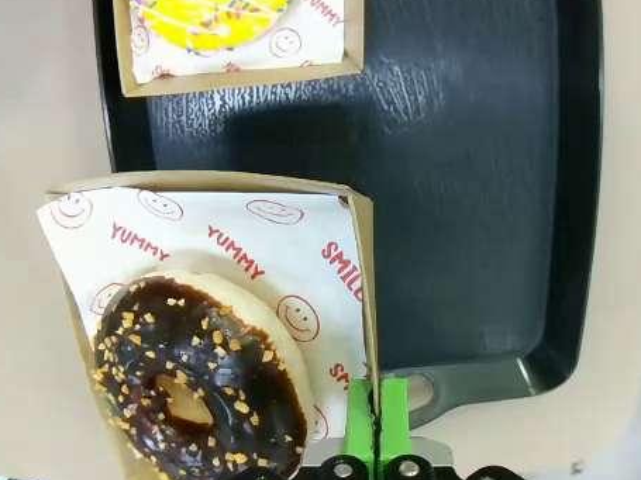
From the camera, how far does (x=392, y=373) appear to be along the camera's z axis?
1.138ft

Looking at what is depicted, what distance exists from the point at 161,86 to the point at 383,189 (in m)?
0.142

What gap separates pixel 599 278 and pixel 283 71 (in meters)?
0.254

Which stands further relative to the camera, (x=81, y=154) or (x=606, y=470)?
(x=606, y=470)

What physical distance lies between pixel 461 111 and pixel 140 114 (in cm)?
19.0

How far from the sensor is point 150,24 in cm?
24.3

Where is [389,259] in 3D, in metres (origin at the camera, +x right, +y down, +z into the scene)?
(0.043, 0.012, 0.320)

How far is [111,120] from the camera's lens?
0.896ft

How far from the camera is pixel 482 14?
0.877 feet

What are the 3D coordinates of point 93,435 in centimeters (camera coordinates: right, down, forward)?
(-19.8, 16.3, 38.7)

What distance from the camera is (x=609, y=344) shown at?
1.128 feet

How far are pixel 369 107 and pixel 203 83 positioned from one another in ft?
0.312

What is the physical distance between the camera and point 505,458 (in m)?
0.379

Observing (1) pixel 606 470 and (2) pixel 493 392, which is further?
(1) pixel 606 470

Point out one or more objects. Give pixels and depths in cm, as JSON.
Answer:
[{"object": "tilted carton", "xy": [240, 225], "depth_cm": 14.5}]

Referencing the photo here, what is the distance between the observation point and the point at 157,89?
0.862 feet

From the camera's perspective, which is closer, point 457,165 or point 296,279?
point 296,279

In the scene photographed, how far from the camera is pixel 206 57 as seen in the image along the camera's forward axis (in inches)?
10.21
